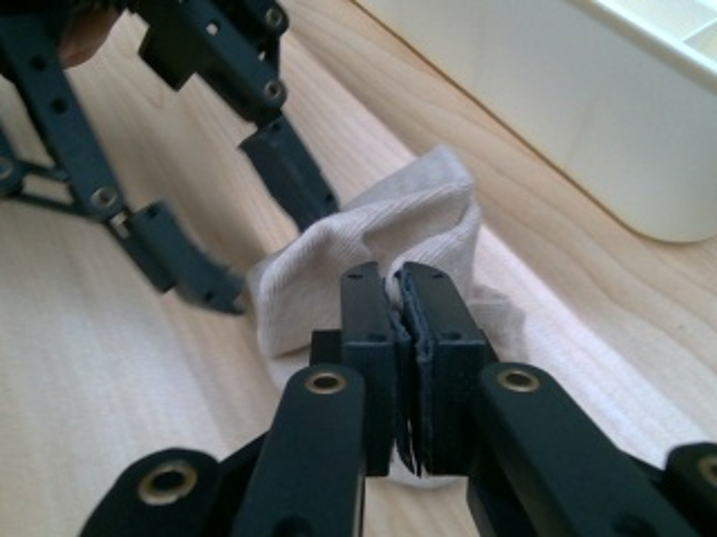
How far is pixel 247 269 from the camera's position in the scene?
0.647 ft

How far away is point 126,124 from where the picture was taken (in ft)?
0.80

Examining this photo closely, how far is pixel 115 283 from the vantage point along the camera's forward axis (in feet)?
0.65

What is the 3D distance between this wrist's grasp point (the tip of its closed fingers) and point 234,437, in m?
0.09

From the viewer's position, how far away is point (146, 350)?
0.600ft

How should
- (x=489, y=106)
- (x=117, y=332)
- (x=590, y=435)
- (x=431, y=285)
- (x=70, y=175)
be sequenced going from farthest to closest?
(x=489, y=106) > (x=117, y=332) > (x=70, y=175) > (x=431, y=285) > (x=590, y=435)

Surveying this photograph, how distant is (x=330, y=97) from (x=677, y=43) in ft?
0.49

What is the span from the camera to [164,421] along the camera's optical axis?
0.556ft

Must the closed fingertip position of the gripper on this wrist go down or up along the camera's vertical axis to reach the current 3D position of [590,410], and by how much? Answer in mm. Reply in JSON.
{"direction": "down", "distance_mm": 41}

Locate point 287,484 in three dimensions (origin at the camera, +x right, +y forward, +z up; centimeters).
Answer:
(-0.7, 4.7, -2.1)

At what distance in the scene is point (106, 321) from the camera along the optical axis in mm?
190

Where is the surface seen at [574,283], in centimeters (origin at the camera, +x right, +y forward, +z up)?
(8.2, 18.6, -0.6)

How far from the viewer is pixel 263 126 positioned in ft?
0.51

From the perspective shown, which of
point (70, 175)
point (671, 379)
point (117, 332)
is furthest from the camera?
point (117, 332)

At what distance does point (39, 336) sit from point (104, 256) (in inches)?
1.58

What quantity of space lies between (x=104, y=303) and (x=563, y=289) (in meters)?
0.18

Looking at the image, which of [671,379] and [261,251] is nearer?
[671,379]

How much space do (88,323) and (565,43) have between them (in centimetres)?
20.4

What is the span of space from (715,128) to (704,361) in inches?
3.13

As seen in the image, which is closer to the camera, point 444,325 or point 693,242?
point 444,325

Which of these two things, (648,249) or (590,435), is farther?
(648,249)

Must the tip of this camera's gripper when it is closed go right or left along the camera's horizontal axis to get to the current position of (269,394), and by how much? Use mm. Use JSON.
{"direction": "left", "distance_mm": 38}

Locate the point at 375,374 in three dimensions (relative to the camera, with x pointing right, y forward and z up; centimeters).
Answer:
(0.2, 6.8, -1.5)

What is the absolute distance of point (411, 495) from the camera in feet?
0.50

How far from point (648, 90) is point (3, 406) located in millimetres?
244

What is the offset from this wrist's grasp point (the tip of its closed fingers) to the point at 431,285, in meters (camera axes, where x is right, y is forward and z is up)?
(0.006, -0.029, 0.004)

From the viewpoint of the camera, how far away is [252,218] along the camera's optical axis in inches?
8.25
